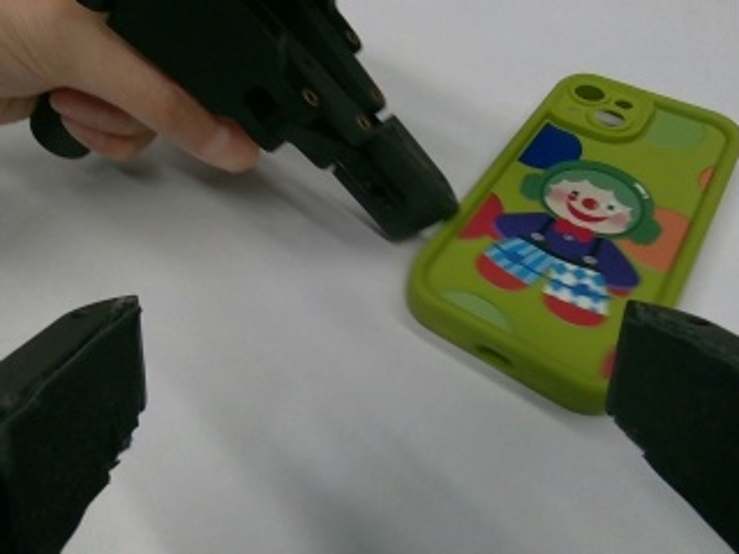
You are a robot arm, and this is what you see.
Find the real distance, not the image one, between the spot at pixel (x=442, y=222) and the spot at pixel (x=121, y=513).
Options: 13.5 cm | 21.1 cm | 8.7 cm | 5.5 cm
13.5 cm
Work out how far the spot at pixel (x=543, y=285) is from the camera's viewpoint.
Options: 9.4 cm | 16.7 cm
16.7 cm
Give me the depth of the spot at pixel (x=446, y=118).
Options: 38.8 cm | 23.2 cm | 13.9 cm
23.2 cm
the camera and the spot at pixel (x=121, y=513) less than 20 cm apart?
Options: No | Yes
Yes
Is the spot at pixel (x=643, y=227) at less than 7.7 cm from the camera?
Options: Yes | No
No
If you measured straight from the spot at pixel (x=543, y=285) to the spot at pixel (x=446, y=118) with a ruler, what would you get?
Options: 10.2 cm | 4.9 cm
10.2 cm
